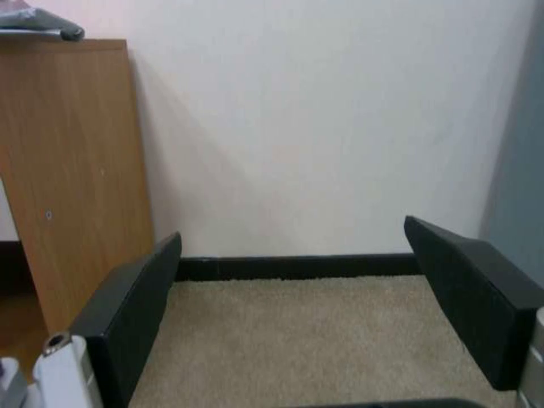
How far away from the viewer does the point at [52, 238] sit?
Approx. 0.345 meters.
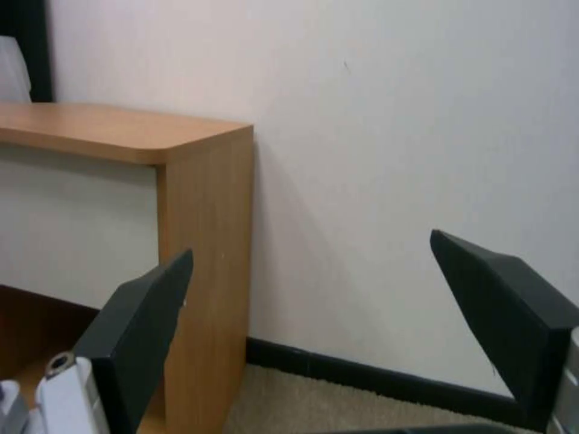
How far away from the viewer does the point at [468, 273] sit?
Approx. 0.097 meters.
